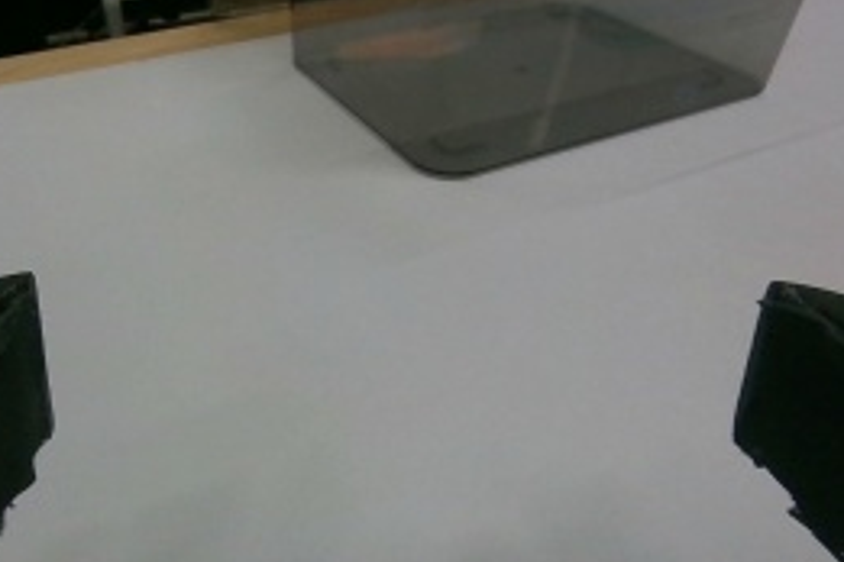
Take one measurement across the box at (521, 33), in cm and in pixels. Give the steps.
Physical size ≈ 25.4 cm
Edges: (295, 33), (787, 33)
Size in pixels = 787 - 295 = 492 px
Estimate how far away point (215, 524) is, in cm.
18.4
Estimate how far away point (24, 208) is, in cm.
29.8
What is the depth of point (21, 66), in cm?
45.8
